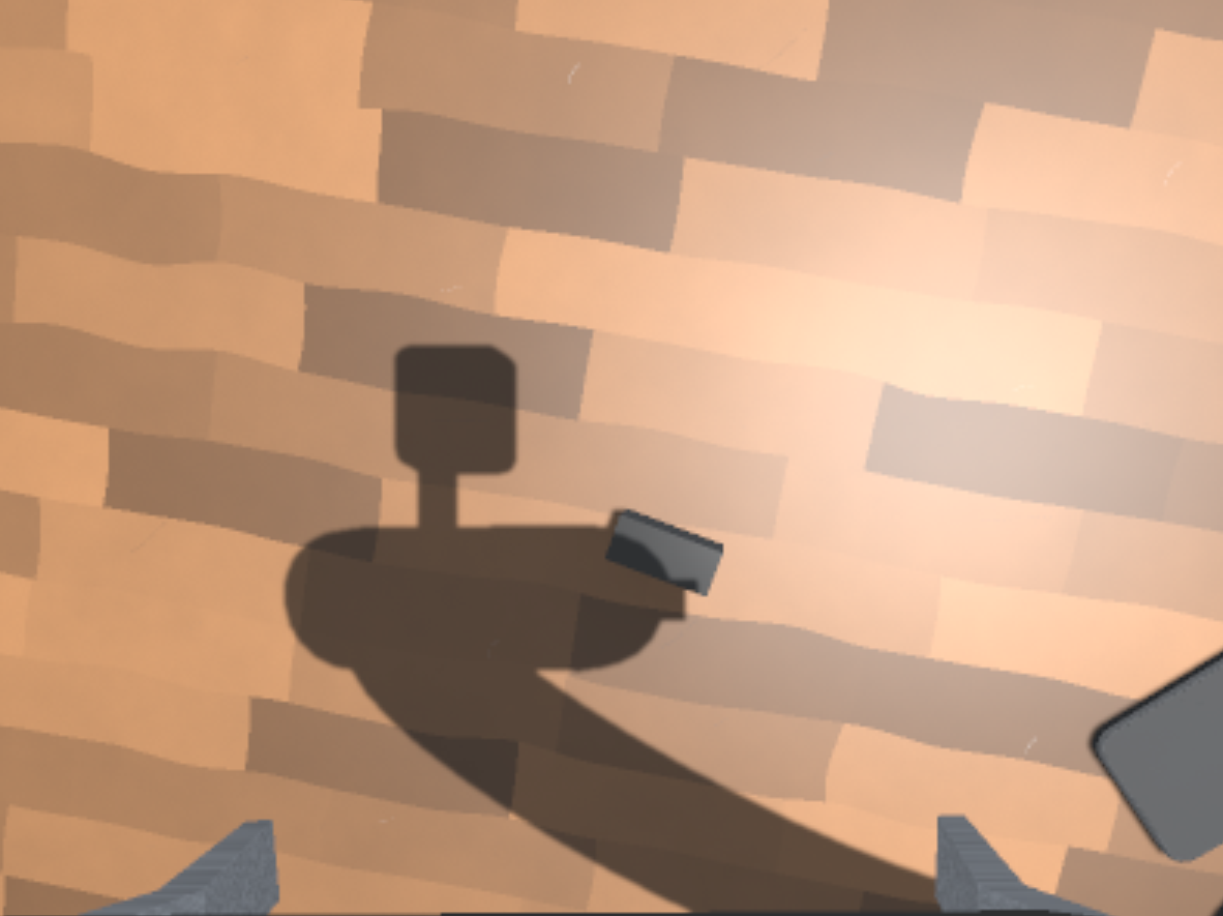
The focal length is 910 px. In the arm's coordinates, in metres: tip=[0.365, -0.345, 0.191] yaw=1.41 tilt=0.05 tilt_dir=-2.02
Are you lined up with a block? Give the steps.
Block: at (665, 551)
Spot straight below the gripper: (687, 579)
Gap right in the image ≈ -0.009 m
Gap up in the image ≈ 0.011 m
Image right, in the arm's axes = (cos(yaw), sin(yaw)) = (cos(1.41), sin(1.41)) = (0.160, 0.987)
Image up, in the arm's axes = (-sin(yaw), cos(yaw)) = (-0.987, 0.160)
Move = gap right * image right + gap up * image up = -0.009 * (0.160, 0.987) + 0.011 * (-0.987, 0.160) = (-0.012, -0.007) m
New position = tip + move = (0.365, -0.345) + (-0.012, -0.007) = (0.353, -0.352) m
Distance to move = sqrt((-0.012)^2 + (-0.007)^2) = 0.014 m
Lined up (within 0.02 m)? 0.014 < 0.02, so yes
